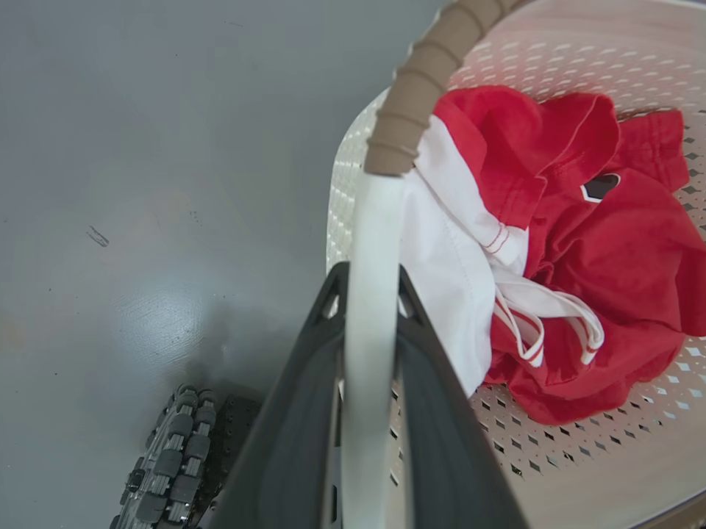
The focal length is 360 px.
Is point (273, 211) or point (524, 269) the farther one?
point (273, 211)

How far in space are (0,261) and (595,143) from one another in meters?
0.528

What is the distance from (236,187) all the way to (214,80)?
109 millimetres

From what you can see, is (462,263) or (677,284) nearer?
(462,263)

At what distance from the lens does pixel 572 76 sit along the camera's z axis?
17.0 centimetres

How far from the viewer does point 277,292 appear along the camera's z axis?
447 mm

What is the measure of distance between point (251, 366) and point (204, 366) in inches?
2.22

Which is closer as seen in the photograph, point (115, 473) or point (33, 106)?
point (33, 106)

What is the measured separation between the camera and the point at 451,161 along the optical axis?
0.155m

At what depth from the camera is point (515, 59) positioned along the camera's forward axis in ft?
0.502

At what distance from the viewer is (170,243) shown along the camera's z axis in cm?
39.3

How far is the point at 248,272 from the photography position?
430 millimetres

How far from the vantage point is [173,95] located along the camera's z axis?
1.146ft

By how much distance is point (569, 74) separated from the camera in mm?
169

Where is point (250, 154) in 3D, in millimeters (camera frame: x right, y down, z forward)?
(-111, -119, 385)

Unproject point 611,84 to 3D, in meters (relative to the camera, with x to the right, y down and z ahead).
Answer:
(0.136, -0.095, 0.181)

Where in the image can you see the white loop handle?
(371,236)

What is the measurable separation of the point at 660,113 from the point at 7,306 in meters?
0.597
